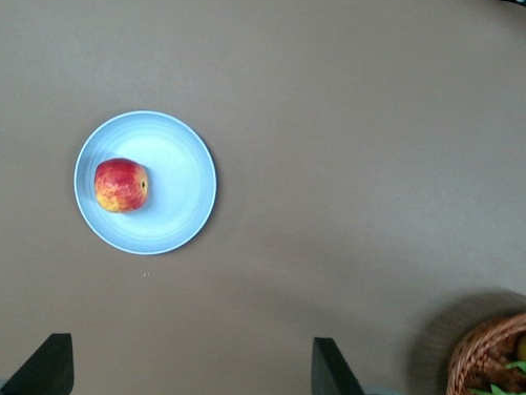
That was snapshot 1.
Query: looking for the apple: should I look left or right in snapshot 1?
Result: left
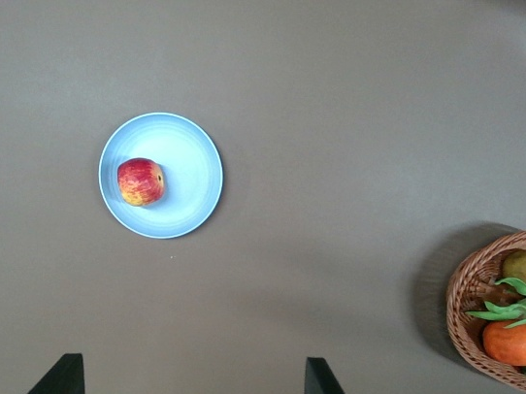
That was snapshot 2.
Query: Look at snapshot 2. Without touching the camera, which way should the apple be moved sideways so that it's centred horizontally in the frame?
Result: right
